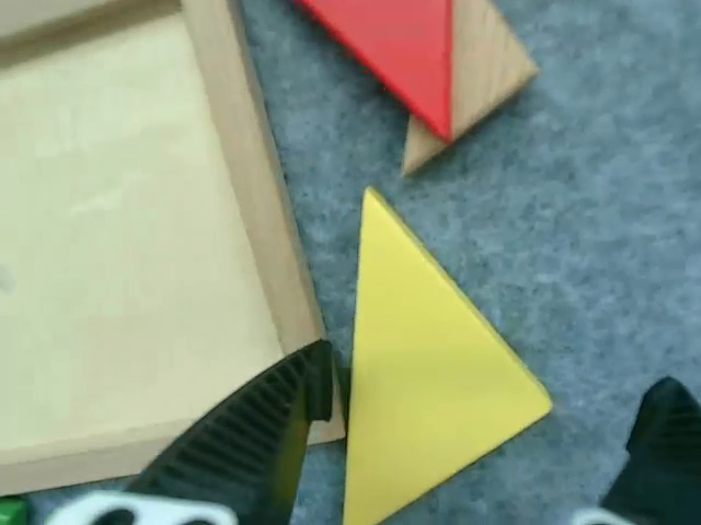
Q1. What is the depth value of the red triangle at pixel x=394, y=44?
A1. 0.097 m

Q2. From this vantage point, how far off is the yellow triangle at pixel x=427, y=361?
A2. 0.116 m

Q3. How far away does the surface at x=628, y=348 sit from the point where this was shot?
A3. 0.119 m

Q4. In this picture, how far from the camera is the surface at x=317, y=93?
A4. 0.113 m

Q5. Please give distance of the surface at x=68, y=230 from the surface at x=609, y=345.
A5. 0.137 m

